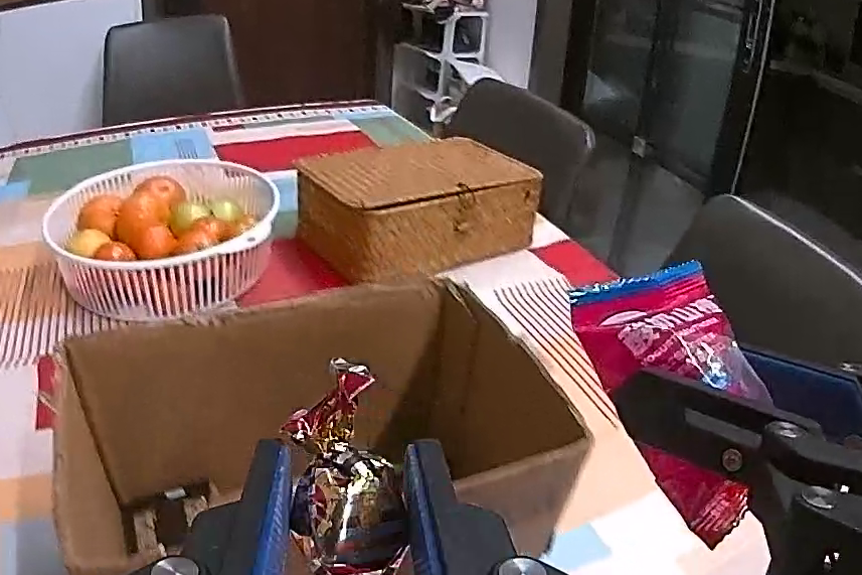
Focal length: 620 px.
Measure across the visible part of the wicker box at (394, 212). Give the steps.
Real size ~ 28.5 cm
Endpoints: (298, 226), (542, 191)
Size in pixels = sqrt((542 - 298)**2 + (226 - 191)**2) = 246 px
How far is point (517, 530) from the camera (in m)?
0.275
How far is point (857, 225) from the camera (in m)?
2.290
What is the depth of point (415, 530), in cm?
9.6
